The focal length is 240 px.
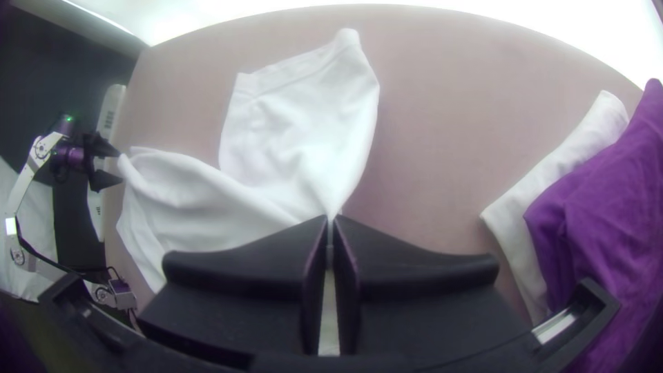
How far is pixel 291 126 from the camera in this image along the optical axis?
23.1 centimetres

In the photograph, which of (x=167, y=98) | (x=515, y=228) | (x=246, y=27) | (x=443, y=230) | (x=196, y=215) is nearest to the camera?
(x=515, y=228)

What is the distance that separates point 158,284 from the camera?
308mm

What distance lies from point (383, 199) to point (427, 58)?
0.14 metres

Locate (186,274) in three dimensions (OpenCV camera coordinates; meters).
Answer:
(-0.029, 0.023, 0.036)

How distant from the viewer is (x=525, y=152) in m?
0.16

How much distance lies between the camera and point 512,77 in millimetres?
170

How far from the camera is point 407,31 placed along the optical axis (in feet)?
0.71

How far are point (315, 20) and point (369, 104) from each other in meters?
0.14

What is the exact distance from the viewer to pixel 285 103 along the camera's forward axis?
242mm

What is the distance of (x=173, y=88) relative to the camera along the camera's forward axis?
1.196 ft

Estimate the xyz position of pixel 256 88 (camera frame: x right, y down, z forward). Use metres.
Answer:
(-0.090, -0.083, 0.263)

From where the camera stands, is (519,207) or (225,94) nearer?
(519,207)

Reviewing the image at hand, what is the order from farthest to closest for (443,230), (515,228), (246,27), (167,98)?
(167,98) > (246,27) > (443,230) > (515,228)

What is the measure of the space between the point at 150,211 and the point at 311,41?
36.7 centimetres

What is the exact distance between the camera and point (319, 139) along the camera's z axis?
8.47 inches

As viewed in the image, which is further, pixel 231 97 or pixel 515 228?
pixel 231 97

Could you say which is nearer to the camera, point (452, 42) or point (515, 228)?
point (515, 228)

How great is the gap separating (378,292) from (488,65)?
0.23 metres

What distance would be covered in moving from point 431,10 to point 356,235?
25.6 cm

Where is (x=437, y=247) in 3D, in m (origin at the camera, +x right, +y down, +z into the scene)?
(0.090, 0.077, 0.179)

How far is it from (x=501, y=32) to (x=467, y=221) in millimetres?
198

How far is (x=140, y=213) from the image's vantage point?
32.8 centimetres
